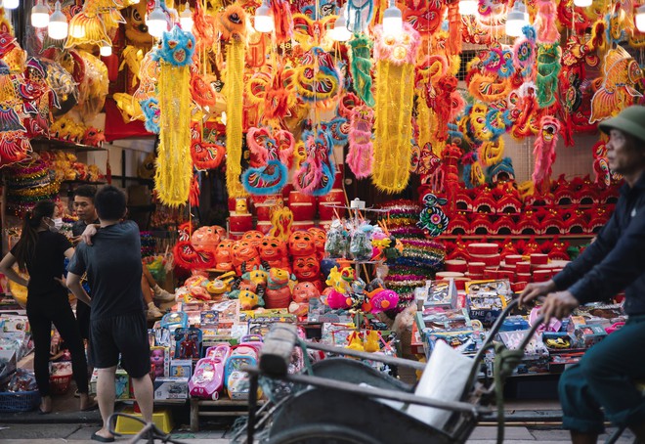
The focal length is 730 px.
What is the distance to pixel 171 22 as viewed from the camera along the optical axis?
20.2 ft

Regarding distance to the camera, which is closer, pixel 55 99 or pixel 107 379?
pixel 107 379

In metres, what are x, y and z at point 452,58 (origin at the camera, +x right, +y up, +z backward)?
(1.34, 1.69, -7.54)

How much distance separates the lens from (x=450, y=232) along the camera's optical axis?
7.54m

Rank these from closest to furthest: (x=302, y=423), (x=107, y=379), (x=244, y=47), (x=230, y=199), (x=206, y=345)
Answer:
(x=302, y=423)
(x=107, y=379)
(x=206, y=345)
(x=244, y=47)
(x=230, y=199)

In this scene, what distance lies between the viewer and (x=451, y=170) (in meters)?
7.09

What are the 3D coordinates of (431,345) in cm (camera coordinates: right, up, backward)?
(76, -86, -509)

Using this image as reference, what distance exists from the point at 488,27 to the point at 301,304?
307 cm

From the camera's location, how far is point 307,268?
687cm

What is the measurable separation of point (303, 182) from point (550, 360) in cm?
261

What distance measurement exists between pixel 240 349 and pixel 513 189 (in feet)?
12.3

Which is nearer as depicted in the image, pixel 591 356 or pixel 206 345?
pixel 591 356

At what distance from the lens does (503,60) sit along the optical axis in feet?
22.0

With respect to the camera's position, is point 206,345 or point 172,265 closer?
point 206,345

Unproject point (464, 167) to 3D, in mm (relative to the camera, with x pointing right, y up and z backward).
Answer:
(1496, 571, -7695)

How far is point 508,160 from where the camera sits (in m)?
7.80

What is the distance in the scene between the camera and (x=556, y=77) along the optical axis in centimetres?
630

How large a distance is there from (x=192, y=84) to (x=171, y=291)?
2692mm

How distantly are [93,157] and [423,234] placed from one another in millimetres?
5288

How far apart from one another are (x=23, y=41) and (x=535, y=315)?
220 inches

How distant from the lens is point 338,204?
24.2 ft

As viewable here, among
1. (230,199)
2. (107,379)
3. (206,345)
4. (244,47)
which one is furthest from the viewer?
(230,199)

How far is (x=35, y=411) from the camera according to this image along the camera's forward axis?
5.27m
